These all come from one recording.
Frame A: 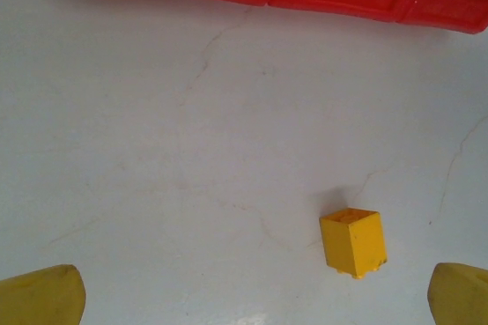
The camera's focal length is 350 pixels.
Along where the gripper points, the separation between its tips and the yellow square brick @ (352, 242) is 0.121 m.
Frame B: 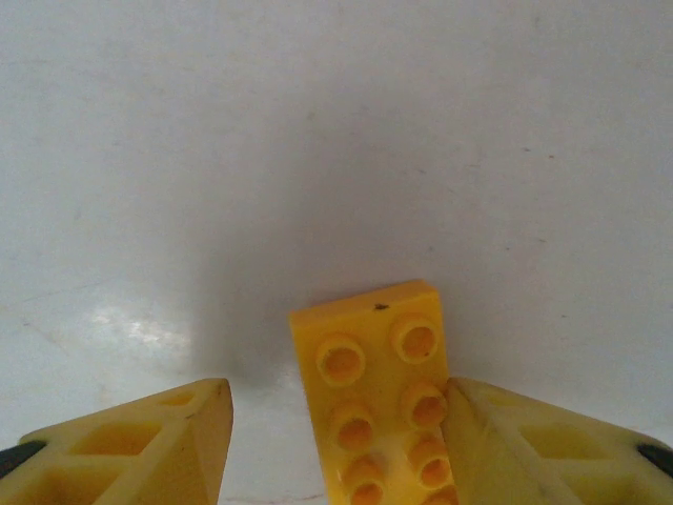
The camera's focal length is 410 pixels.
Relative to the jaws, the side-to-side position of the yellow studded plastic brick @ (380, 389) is 0.009 m right.
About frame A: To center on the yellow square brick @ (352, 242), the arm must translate right.
